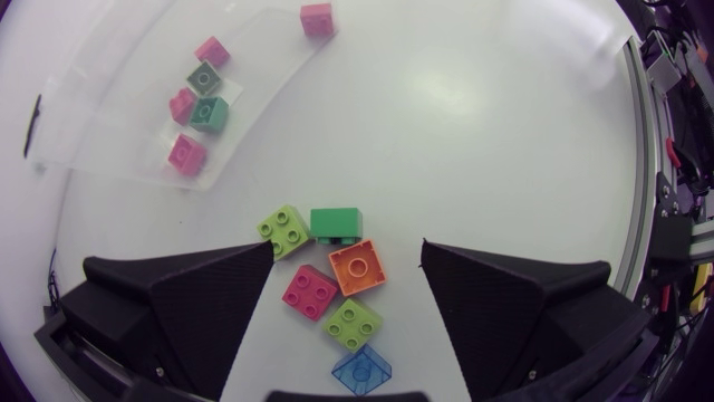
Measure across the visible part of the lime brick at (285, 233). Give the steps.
Actual size ≈ 3.2 cm
Edge pixels: (272, 213), (295, 249)
Size in the image = √((295 - 272)² + (249 - 213)²) = 43 px
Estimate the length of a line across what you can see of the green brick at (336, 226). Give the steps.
Actual size ≈ 3.4 cm
Edge pixels: (310, 226), (362, 226)
Size in the image = 362 - 310 = 52 px
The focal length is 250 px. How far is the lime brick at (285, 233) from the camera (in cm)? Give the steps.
Distance = focal length · actual size / size in the image = 250 · 3.2 / 43 = 18.6 cm
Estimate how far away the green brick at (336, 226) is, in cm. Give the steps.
Distance = focal length · actual size / size in the image = 250 · 3.4 / 52 = 16.3 cm
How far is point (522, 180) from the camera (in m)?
0.175
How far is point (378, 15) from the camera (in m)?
0.238
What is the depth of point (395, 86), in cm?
21.2
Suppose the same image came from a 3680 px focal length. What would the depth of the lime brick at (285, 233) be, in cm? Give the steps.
Distance = focal length · actual size / size in the image = 3680 · 3.2 / 43 = 273.9 cm
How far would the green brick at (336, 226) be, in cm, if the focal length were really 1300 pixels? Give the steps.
Distance = focal length · actual size / size in the image = 1300 · 3.4 / 52 = 85.0 cm
